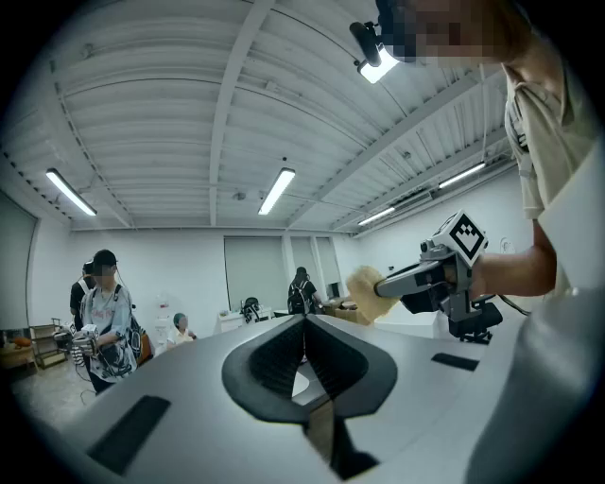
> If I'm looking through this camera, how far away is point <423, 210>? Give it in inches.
approx. 139.1 inches
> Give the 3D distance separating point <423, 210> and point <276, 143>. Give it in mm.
approx. 4522 millimetres
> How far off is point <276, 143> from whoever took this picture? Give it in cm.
approx. 153.8 centimetres
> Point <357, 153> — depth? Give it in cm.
approx. 187.5 centimetres
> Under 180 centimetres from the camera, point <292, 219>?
no
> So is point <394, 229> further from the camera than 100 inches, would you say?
yes
